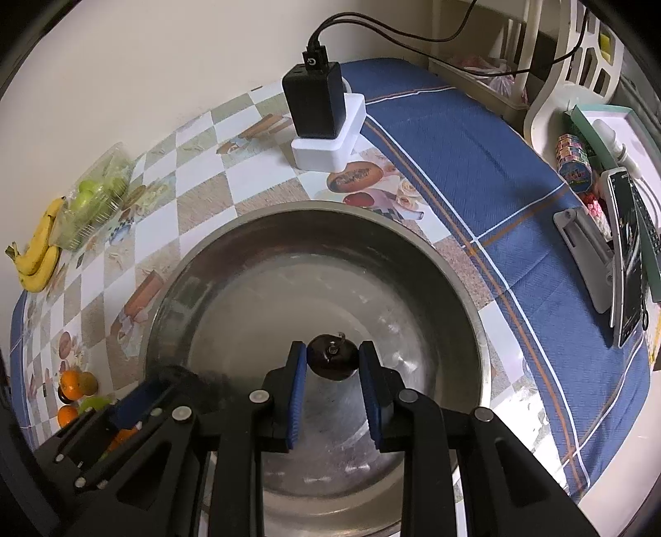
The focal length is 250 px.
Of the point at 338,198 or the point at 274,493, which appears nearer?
the point at 274,493

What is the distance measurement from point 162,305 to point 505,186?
328 millimetres

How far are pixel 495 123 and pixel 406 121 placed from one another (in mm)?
135

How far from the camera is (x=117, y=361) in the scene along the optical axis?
184 mm

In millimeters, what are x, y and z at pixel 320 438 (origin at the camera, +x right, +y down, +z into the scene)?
(-6, 103, 147)

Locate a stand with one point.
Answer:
[585,260]

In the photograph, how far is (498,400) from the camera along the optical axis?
5.32 inches

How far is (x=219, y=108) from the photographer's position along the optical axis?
0.307m

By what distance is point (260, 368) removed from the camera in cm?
16.6

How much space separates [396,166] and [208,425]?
243 millimetres

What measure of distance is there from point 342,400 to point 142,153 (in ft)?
1.599

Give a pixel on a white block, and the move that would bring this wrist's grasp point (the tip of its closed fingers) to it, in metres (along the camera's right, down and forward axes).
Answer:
(322, 155), offset (-0.007, -0.153, 0.078)

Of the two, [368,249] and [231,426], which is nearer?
[231,426]

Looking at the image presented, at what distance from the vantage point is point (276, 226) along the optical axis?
0.572 ft

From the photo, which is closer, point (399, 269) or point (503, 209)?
point (399, 269)

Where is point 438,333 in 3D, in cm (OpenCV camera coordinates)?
(6.9, 3.1, 14.7)

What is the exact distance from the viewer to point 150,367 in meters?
0.149

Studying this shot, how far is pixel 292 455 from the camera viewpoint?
0.472 feet

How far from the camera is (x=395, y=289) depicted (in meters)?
0.164
